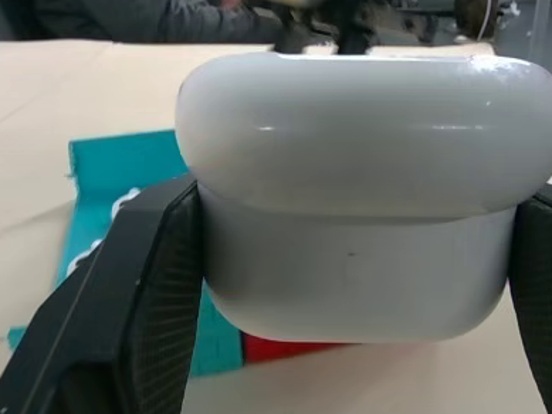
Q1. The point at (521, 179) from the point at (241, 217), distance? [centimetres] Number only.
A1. 4.0

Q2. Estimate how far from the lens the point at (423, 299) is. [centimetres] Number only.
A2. 8.6

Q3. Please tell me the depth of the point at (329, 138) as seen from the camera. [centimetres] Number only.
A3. 7.3

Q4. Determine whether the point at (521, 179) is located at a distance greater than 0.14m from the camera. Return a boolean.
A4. False

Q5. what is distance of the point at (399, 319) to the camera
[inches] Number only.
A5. 3.5

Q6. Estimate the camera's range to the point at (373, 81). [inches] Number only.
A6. 2.9

